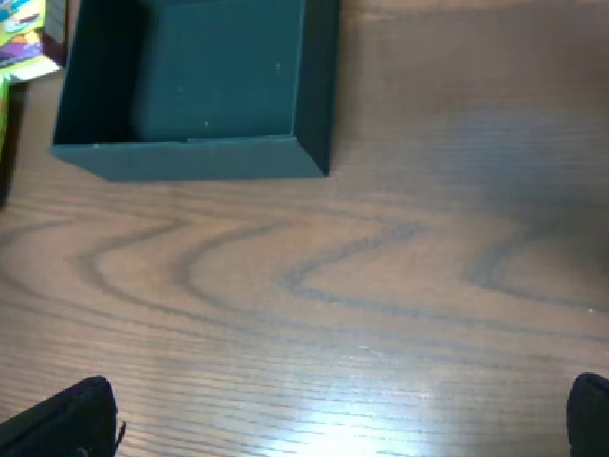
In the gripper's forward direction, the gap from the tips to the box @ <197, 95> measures 362 millimeters.
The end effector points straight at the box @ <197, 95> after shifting 126 millimeters to the left and 18 millimeters up.
